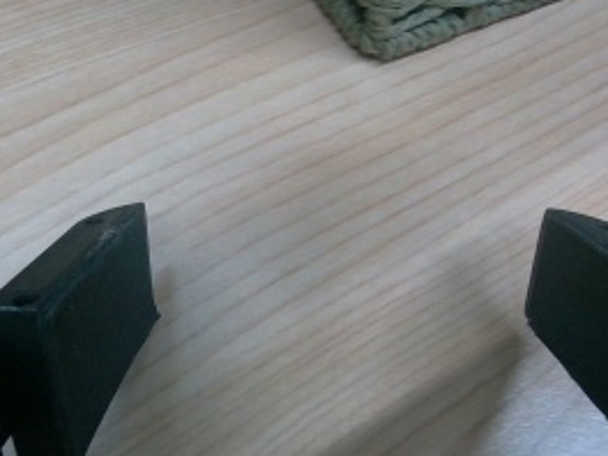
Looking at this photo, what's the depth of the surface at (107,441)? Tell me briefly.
9.0 centimeters.
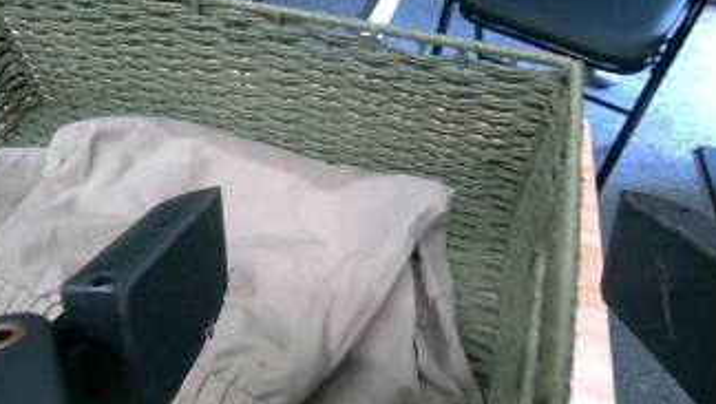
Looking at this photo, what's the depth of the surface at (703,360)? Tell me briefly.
6.8 centimeters.
